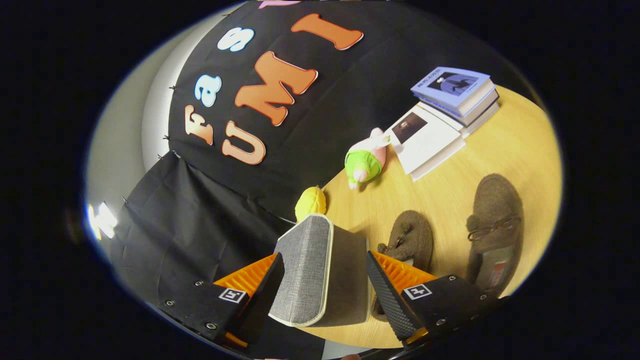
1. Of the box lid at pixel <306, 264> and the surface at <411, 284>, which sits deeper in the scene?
box lid at pixel <306, 264>
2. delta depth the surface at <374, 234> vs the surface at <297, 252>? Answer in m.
0.107
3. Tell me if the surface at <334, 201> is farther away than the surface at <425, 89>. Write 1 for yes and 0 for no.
1
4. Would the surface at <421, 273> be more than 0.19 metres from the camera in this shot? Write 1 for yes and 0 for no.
0
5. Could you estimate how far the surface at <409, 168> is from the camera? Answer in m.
0.342
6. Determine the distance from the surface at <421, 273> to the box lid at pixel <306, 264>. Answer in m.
0.196
